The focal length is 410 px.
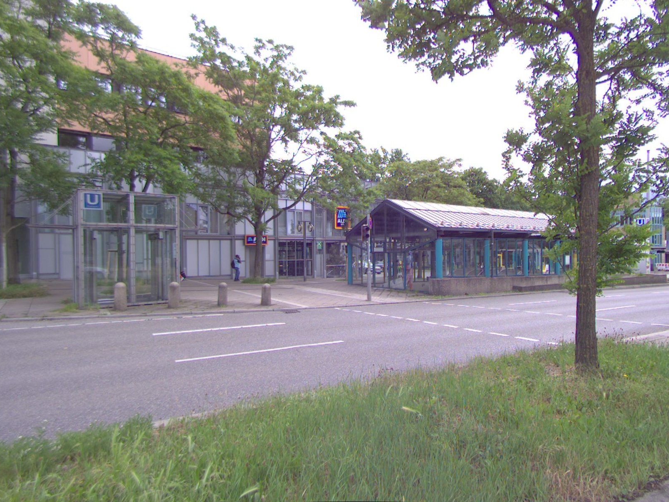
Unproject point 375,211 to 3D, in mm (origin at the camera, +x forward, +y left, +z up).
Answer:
(22482, -2284, 2101)

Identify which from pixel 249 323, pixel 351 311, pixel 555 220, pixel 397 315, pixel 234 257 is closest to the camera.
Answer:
pixel 555 220

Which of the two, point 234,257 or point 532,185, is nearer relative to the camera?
point 532,185

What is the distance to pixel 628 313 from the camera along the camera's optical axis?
10.7 m

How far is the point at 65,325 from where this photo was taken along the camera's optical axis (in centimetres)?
1006

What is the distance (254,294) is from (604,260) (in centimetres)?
1418

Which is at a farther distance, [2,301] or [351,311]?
[2,301]

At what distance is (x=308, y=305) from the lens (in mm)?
14171

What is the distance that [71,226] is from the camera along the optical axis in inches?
530

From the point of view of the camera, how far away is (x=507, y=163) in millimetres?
4919

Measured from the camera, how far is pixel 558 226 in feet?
15.2

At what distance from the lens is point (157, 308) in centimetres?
1260

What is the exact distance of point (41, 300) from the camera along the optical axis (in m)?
14.0

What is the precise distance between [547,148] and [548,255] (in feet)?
3.81

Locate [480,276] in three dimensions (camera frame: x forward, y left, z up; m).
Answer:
(19.93, -7.23, -1.21)

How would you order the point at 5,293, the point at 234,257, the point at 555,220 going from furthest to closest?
the point at 234,257 > the point at 5,293 > the point at 555,220

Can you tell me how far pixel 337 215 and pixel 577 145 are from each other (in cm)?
3080

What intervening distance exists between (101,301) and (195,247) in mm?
13747

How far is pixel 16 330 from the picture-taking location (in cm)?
943

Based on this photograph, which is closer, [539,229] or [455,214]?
[539,229]

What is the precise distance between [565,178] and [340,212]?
101 ft

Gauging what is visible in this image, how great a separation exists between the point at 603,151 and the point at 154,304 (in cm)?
1241

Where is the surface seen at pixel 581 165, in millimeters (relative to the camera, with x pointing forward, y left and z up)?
(4092, -2543, 842)
